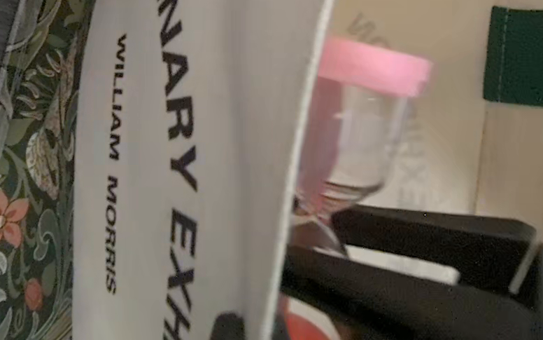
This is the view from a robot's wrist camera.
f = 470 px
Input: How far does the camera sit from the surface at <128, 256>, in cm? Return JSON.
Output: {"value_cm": 13.0}
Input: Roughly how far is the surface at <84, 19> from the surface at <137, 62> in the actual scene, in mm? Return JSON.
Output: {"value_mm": 136}
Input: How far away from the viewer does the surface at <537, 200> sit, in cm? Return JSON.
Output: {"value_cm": 21.1}
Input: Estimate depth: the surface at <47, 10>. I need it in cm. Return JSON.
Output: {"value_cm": 22.6}
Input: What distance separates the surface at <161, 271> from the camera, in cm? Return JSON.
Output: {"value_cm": 11.8}
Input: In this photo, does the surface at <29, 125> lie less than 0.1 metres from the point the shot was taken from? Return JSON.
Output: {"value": false}
